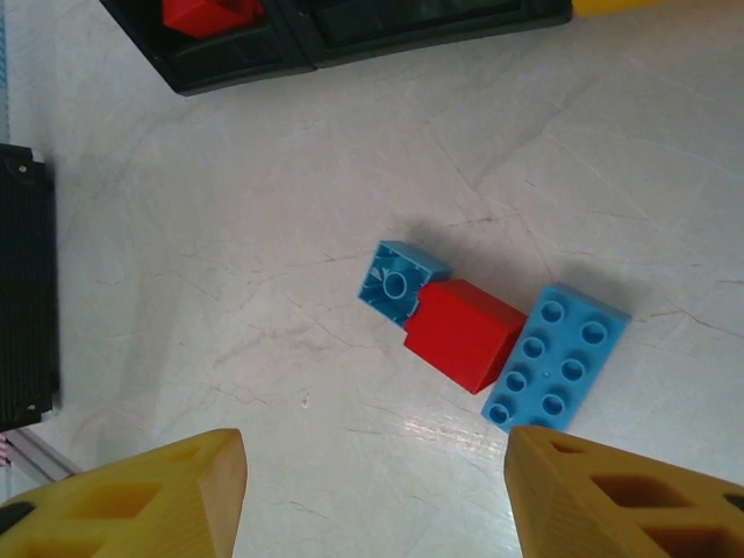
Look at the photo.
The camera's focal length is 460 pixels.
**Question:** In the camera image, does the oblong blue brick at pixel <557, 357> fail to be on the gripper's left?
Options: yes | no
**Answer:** yes

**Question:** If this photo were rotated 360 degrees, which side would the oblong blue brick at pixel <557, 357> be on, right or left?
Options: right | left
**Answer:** right

